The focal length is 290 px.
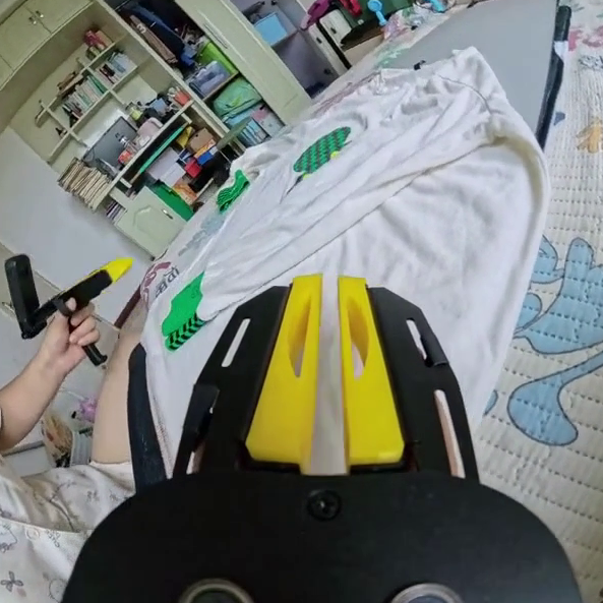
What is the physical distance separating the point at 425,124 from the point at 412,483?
52.4cm

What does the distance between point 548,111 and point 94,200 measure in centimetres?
363.6

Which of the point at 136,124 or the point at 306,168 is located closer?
the point at 306,168

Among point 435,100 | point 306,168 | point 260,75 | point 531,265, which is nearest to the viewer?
point 531,265

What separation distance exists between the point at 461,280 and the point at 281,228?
11.94 inches

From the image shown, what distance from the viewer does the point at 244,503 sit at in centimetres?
4.8

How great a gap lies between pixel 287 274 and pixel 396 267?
17.3 centimetres

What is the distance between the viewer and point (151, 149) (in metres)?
2.842

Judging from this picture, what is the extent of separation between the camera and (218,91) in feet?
9.416

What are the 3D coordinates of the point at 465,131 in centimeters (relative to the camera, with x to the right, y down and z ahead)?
(22.5, -23.6, 31.8)

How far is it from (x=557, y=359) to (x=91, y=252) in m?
4.336

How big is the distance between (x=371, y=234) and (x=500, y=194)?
164mm

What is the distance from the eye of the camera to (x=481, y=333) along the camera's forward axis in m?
0.206

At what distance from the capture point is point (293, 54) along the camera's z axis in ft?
10.135

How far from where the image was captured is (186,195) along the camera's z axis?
3.425 m

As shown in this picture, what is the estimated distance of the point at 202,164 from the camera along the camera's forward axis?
10.403 ft

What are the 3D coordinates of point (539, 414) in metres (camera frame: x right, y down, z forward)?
(0.173, 0.086, 0.159)

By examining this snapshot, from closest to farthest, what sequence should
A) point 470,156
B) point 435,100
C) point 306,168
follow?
point 470,156 < point 435,100 < point 306,168

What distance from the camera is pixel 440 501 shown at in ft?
0.146

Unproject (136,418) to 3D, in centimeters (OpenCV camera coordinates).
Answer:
(-32.1, 22.6, 48.8)

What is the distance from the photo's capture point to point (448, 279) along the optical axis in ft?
0.812

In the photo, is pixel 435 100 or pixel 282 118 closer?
pixel 435 100

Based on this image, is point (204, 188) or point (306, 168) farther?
point (204, 188)
